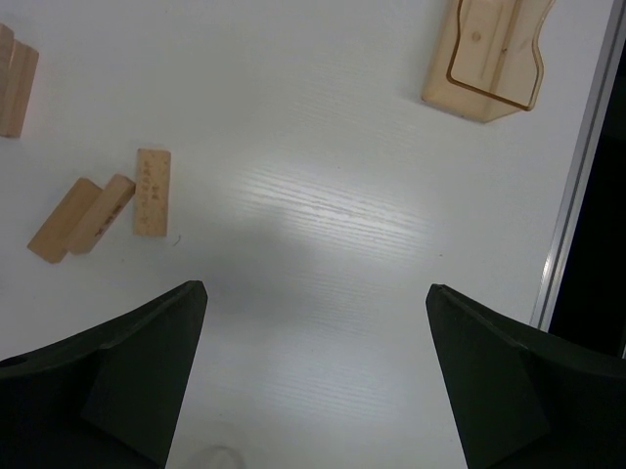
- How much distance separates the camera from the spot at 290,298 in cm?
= 36.3
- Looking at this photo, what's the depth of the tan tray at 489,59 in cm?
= 37.1
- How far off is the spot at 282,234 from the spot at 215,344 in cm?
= 12.0
